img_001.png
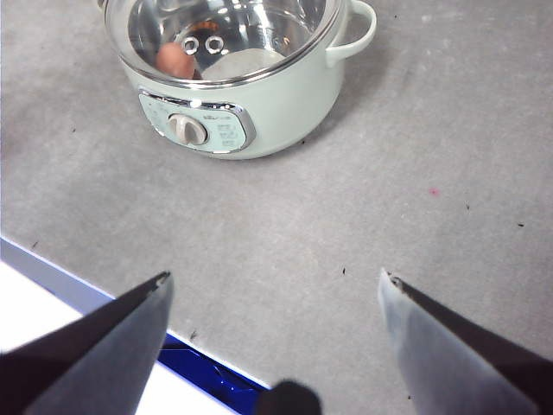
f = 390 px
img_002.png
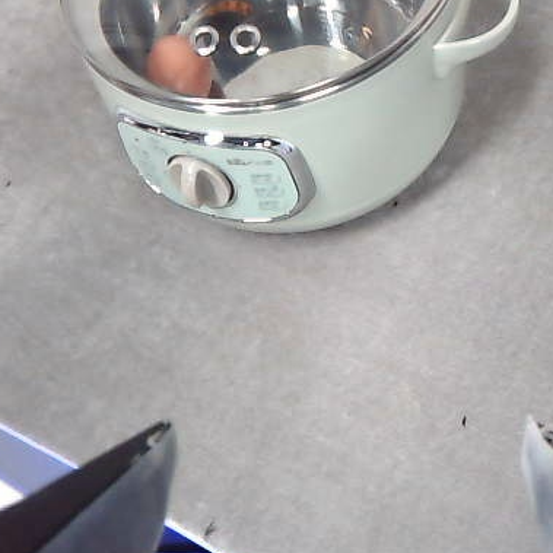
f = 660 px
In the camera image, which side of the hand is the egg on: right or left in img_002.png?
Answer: left
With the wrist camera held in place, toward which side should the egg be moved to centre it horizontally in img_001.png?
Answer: right
